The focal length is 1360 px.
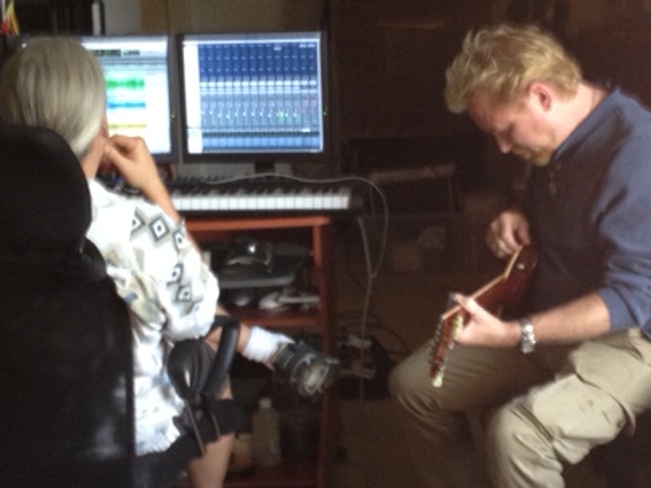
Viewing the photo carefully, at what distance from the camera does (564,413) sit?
7.61 feet

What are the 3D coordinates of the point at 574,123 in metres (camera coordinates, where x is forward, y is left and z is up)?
(2.46, -0.45, 0.22)

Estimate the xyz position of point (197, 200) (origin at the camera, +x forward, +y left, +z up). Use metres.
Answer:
(2.96, 0.28, 0.09)

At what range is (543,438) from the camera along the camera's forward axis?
231 centimetres

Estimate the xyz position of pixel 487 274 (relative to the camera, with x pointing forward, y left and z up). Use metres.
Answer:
(4.83, -0.58, -0.11)

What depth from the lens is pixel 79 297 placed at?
1.99 m

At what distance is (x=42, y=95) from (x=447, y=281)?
2777mm

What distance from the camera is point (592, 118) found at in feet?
8.02

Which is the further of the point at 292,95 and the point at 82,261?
the point at 292,95

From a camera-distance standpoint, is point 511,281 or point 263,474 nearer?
point 511,281

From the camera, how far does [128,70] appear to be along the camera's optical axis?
3.17 m

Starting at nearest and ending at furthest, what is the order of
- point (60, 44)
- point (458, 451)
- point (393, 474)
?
1. point (60, 44)
2. point (458, 451)
3. point (393, 474)

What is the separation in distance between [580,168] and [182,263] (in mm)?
736

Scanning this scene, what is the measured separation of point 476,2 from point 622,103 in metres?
2.58

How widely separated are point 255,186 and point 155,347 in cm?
84

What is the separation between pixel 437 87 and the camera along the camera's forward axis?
16.5 ft

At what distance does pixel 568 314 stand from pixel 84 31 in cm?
184

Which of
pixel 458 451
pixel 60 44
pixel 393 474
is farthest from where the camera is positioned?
pixel 393 474

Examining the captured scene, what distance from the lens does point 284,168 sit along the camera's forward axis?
3909 mm

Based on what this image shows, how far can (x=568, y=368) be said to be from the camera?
2.41m

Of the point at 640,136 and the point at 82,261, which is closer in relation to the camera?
the point at 82,261

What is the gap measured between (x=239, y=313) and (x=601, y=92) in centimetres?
96

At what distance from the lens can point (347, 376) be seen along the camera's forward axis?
3.57 metres
